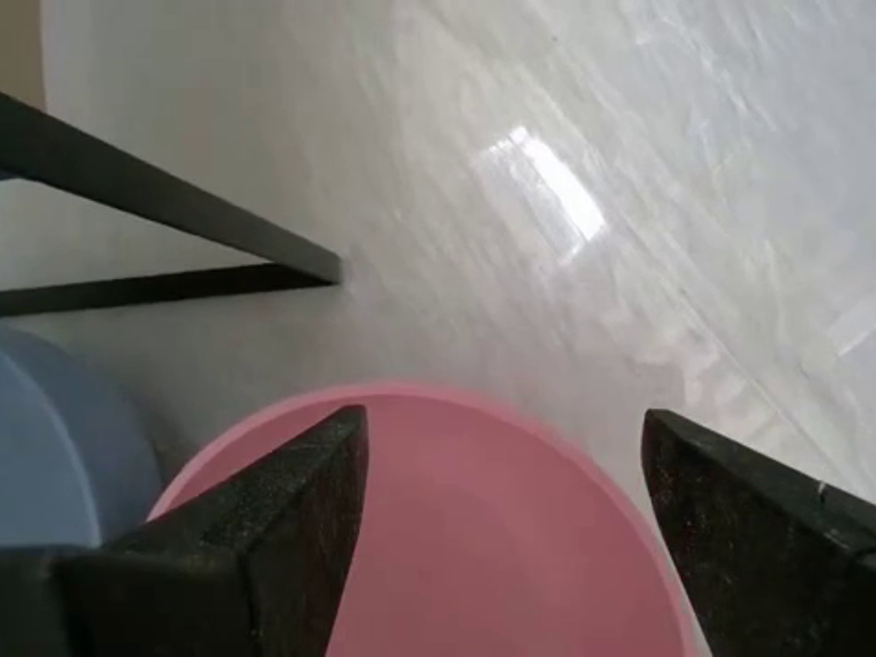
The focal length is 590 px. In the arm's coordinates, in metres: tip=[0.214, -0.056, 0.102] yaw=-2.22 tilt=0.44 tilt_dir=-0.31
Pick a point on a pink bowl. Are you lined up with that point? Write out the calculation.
Pink bowl: pixel (510, 566)
Going straight down, the gripper lands at: (518, 415)
Offset right in the picture: about -0.007 m
Offset up in the picture: about -0.059 m
Picture right, in the arm's axes = (cos(yaw), sin(yaw)) = (cos(-2.22), sin(-2.22)) = (-0.605, -0.797)
Picture up, in the arm's axes = (-sin(yaw), cos(yaw)) = (0.797, -0.605)
Move = offset right * picture right + offset up * picture up = -0.007 * (-0.605, -0.797) + (-0.059) * (0.797, -0.605) = (-0.043, 0.041) m
Target = tip + move = (0.214, -0.056) + (-0.043, 0.041) = (0.171, -0.015) m
Length of the move = sqrt((-0.043)^2 + 0.041^2) = 0.059 m
Lined up (within 0.02 m)? 0.059 >= 0.02, so no
